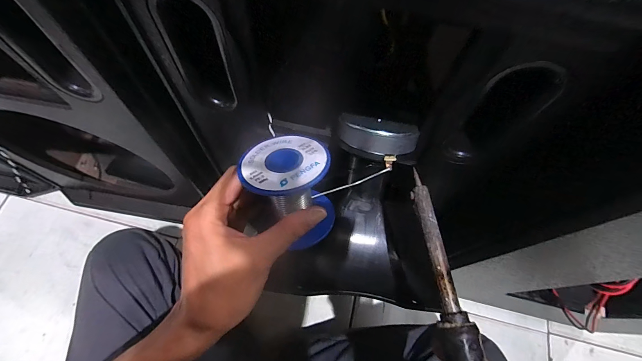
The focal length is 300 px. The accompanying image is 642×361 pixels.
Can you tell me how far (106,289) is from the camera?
0.399 m

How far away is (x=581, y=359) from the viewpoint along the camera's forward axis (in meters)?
0.603

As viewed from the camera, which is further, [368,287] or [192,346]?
[368,287]

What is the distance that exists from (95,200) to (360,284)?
62.7cm

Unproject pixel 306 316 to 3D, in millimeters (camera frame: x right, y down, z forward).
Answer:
(-29, 274, 612)

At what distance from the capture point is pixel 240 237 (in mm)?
217

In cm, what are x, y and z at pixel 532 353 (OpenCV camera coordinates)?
(41.8, 34.2, 60.2)

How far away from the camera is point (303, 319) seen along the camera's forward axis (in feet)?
1.988

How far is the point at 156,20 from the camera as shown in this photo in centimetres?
23.7

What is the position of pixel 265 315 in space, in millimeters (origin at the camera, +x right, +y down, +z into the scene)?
(-100, 245, 553)

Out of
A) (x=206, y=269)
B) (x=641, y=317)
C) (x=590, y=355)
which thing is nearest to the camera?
(x=206, y=269)

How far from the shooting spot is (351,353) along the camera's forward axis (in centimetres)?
46.3

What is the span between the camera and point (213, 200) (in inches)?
8.35

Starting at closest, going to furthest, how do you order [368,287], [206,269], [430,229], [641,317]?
[206,269]
[430,229]
[368,287]
[641,317]

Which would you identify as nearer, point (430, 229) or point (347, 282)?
point (430, 229)

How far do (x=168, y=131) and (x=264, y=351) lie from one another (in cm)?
38.5

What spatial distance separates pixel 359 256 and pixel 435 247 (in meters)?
0.102

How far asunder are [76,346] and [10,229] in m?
0.445

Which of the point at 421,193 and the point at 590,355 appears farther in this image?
the point at 590,355

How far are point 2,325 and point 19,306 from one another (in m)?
0.037

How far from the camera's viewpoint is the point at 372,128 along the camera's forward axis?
0.285 metres

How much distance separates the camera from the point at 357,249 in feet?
1.037

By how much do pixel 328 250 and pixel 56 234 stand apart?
65.1 cm
